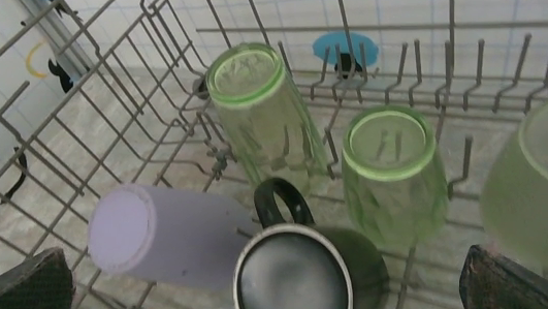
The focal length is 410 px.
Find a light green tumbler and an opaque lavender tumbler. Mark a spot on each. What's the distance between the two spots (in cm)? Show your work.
Light green tumbler: pixel (393, 175), depth ≈ 26.6 cm
Opaque lavender tumbler: pixel (153, 234), depth ≈ 26.2 cm
Difference in the image plane ≈ 16.2 cm
Depth difference = 26.6 − 26.2 = 0.4 cm
Distance = √(difference in the image plane² + depth difference²) = √(16.2² + 0.4²) = 16.2 cm
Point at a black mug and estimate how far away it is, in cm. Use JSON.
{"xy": [311, 281], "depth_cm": 23.9}
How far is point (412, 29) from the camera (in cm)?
46.8
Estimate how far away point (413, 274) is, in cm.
33.8
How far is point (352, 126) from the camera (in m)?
0.300
